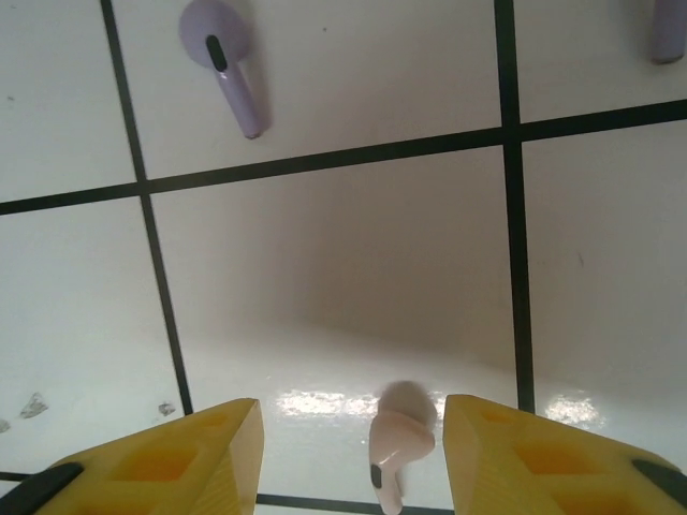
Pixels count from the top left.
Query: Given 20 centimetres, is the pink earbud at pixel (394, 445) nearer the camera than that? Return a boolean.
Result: true
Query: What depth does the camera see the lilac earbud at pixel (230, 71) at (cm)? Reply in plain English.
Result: Looking through the camera, the lilac earbud at pixel (230, 71) is about 10.0 centimetres away.
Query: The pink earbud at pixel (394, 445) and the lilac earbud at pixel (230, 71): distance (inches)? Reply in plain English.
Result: Taking depth into account, the pink earbud at pixel (394, 445) and the lilac earbud at pixel (230, 71) are 4.0 inches apart.
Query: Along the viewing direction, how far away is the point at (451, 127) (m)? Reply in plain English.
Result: From where the picture was taken, the point at (451, 127) is about 0.098 metres away.
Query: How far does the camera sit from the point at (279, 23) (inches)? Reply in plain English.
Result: The camera sees the point at (279, 23) at a depth of 4.0 inches.
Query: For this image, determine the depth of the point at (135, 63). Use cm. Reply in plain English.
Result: In this image, the depth of the point at (135, 63) is roughly 11.4 centimetres.
